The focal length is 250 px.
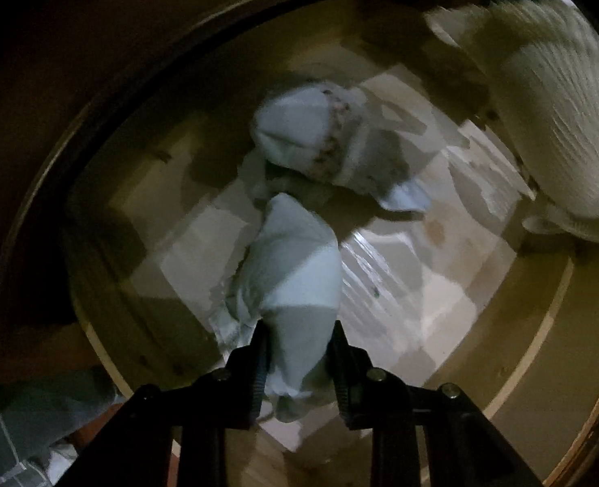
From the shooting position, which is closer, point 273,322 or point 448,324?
point 273,322

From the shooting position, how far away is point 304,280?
4.27 inches

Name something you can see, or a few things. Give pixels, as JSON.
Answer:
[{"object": "patterned band", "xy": [336, 132]}, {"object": "open wooden drawer", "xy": [546, 304]}]

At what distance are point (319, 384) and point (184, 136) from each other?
216mm

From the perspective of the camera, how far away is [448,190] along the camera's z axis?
174 millimetres

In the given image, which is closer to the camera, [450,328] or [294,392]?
[294,392]

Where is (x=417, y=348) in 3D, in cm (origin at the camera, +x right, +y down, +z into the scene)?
(8.6, 7.4, 15.4)

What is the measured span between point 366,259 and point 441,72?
21.5cm

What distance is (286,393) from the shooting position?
3.93 inches

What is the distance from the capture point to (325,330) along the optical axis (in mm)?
105

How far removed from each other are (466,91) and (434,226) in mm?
158

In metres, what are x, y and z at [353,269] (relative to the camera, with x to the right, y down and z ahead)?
(0.037, 0.017, 0.167)

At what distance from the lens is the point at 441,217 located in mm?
170

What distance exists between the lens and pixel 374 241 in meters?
0.170

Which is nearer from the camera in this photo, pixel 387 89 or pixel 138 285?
pixel 138 285

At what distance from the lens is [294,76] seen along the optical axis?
8.00 inches

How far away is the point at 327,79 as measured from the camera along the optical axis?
20.0cm

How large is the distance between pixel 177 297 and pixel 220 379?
11.7 centimetres
